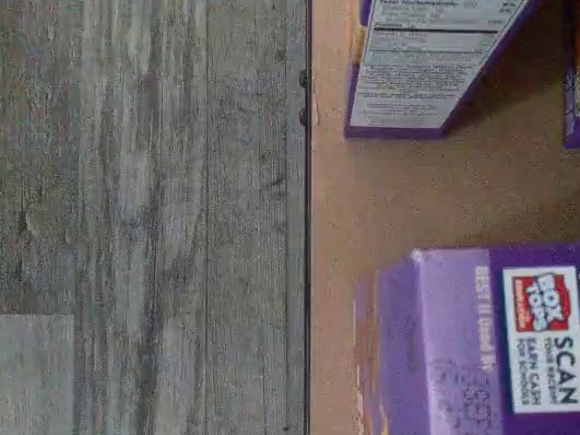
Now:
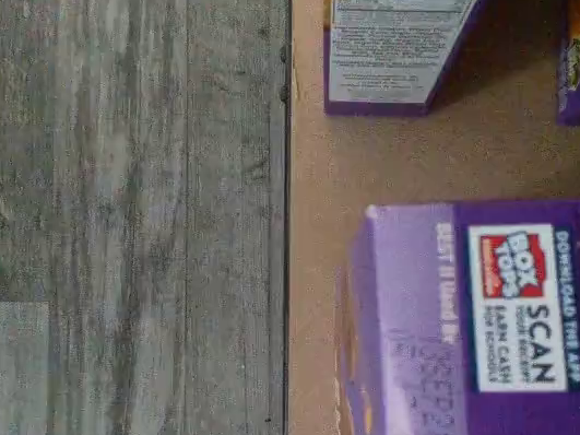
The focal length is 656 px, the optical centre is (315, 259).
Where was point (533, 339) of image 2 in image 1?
[559, 366]
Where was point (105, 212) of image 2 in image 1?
[128, 228]
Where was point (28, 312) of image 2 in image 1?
[54, 324]
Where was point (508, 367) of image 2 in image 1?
[538, 391]
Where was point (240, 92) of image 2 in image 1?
[258, 112]
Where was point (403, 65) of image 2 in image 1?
[424, 96]
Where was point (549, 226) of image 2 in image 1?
[573, 268]
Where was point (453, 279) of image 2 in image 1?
[490, 315]
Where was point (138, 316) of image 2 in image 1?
[160, 328]
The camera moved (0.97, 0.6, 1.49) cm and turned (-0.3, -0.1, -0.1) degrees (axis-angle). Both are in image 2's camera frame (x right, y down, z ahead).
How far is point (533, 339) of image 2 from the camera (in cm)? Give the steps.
In image 1: (559, 366)
Lens distortion: small
Without the rotation = (559, 366) rotated by (0.3, 0.1, 0.1) degrees = (560, 363)
Disparity in x = 560 - 533 = 27 px
Pixels from centre = 560 - 315 = 245 px
Depth = (focal length × move right - pixels from centre × move ahead) / disparity = (656 × 0.97 - 245 × 1.49) / 27 = (636.32 - 365.05) / 27 = 271.27 / 27 = 10.0 cm
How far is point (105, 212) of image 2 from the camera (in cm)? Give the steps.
In image 1: (128, 228)
Lens distortion: small
Without the rotation = (128, 228) rotated by (0.3, 0.1, 0.1) degrees = (129, 224)
Disparity in x = 129 - 105 = 24 px
Pixels from centre = 129 - 315 = -186 px
Depth = (focal length × move right - pixels from centre × move ahead) / disparity = (656 × 0.97 - (-186) × 1.49) / 24 = (636.32 - (-277.14)) / 24 = 913.46 / 24 = 38.1 cm
